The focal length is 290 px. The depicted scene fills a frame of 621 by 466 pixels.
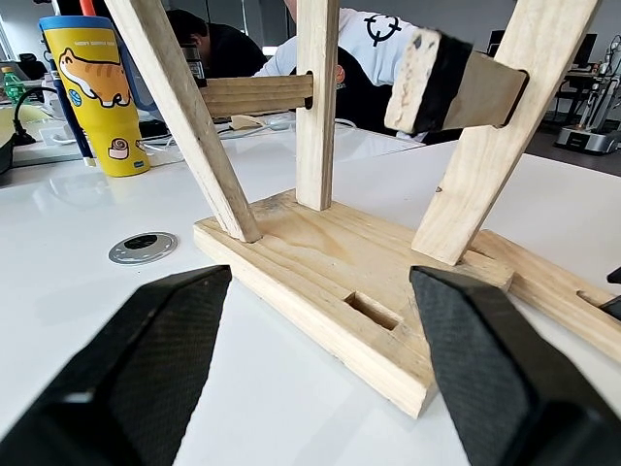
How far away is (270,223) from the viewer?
10.24 inches

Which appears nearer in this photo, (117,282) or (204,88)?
(204,88)

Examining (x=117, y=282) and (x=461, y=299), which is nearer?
(x=461, y=299)

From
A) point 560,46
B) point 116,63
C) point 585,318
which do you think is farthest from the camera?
point 116,63

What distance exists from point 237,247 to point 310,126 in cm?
12.6

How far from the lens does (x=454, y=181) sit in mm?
183

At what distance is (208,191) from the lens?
8.60 inches

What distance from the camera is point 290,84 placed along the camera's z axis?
0.232 m

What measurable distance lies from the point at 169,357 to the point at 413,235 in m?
0.213

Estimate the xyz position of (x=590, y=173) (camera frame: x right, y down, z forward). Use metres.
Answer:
(0.419, -0.125, 0.448)

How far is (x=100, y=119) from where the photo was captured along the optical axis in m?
0.422

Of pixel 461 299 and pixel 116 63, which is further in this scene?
pixel 116 63

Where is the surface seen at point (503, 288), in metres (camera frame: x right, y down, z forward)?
(0.122, 0.022, 0.193)

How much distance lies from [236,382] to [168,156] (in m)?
0.512

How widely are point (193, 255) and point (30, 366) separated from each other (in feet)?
0.428

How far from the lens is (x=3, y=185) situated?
1.467 feet

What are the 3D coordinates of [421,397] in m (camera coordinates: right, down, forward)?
(0.046, 0.063, 0.131)

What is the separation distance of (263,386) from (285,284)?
60 mm

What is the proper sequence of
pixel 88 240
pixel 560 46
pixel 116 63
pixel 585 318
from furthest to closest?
pixel 116 63 → pixel 88 240 → pixel 585 318 → pixel 560 46

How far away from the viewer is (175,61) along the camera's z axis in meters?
0.163

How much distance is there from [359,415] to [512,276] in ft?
0.464

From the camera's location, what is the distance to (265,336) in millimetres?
186

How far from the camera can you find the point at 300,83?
0.238 m
